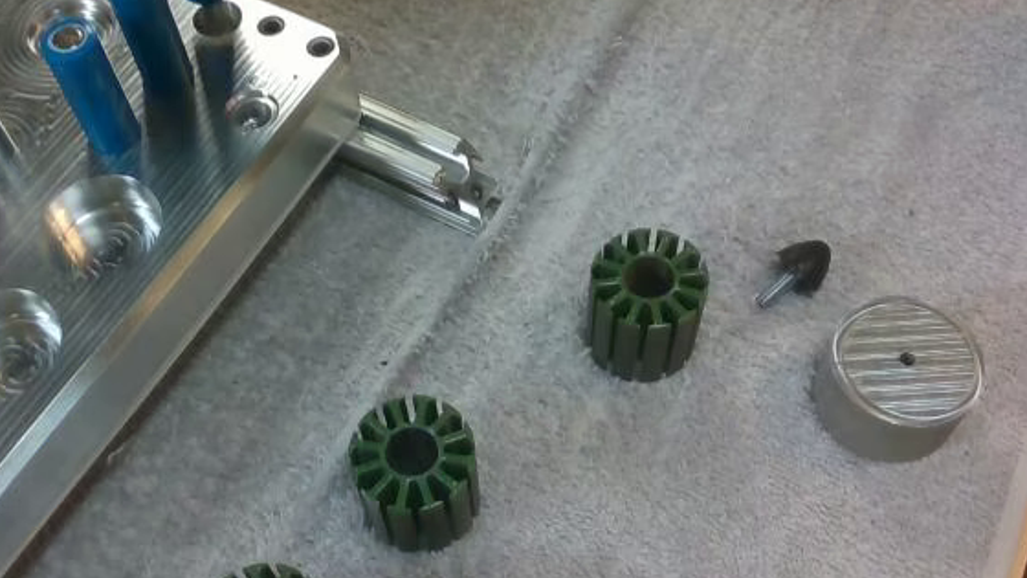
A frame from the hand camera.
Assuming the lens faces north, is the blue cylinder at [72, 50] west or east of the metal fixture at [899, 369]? west
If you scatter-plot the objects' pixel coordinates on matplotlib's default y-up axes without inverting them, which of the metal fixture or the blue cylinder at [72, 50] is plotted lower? the blue cylinder
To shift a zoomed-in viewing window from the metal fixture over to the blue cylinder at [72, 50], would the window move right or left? left
